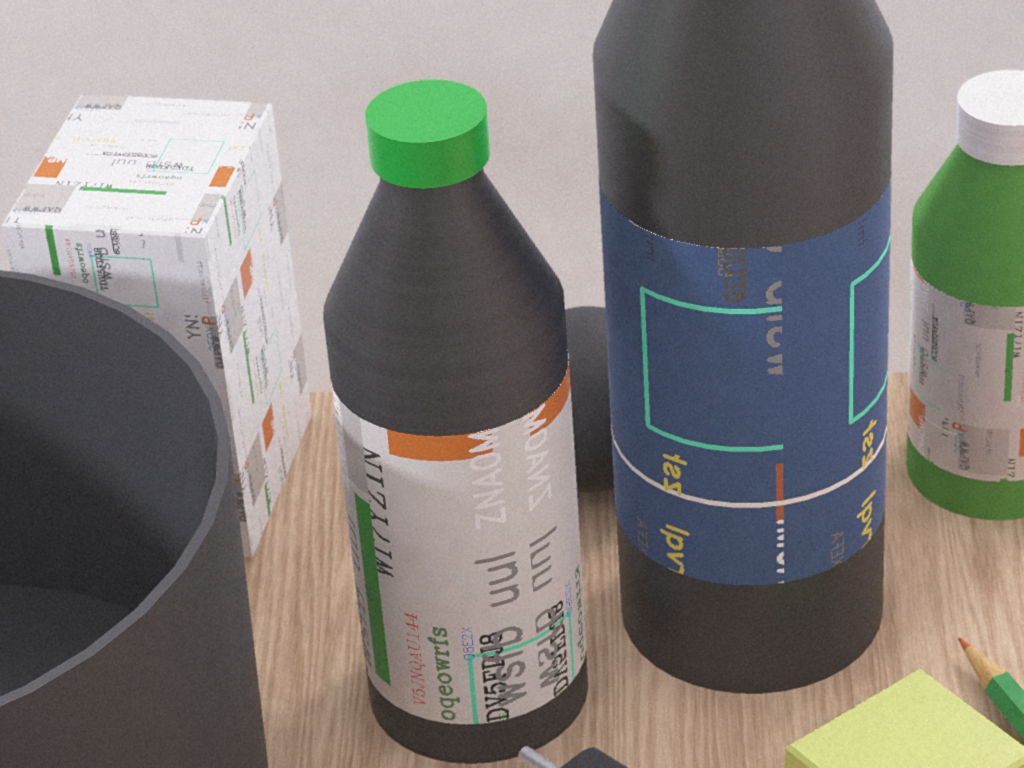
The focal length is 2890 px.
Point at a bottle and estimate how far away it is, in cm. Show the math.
Pixel: (456, 444)
Edge pixels: (336, 429), (571, 413)
Size in pixels = √((571 − 336)² + (429 − 413)²) = 236 px
Physical size ≈ 6.1 cm
Depth = focal length × physical size / size in pixels = 2890 × 6.1 / 236 = 74.7 cm
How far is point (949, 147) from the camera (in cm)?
112.0
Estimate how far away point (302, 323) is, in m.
1.178
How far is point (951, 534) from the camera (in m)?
0.860
